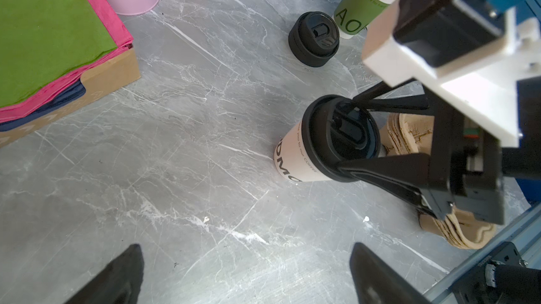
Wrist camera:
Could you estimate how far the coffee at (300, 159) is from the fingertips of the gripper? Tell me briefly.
Distance from the fingertips to the coffee at (300, 159): 149 millimetres.
